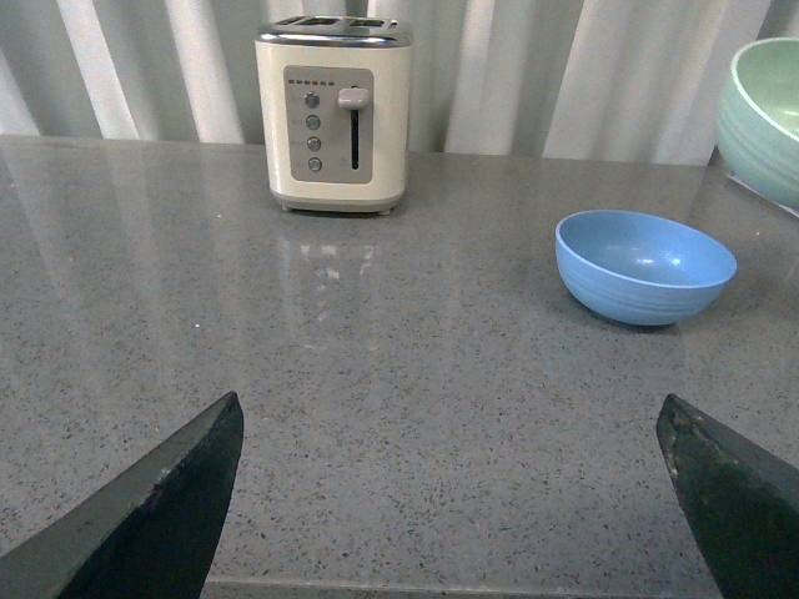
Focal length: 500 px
sideways alignment to the blue bowl at (x=646, y=265): right 21.1 cm
fingertip plane to the blue bowl at (x=646, y=265): 32.2 cm
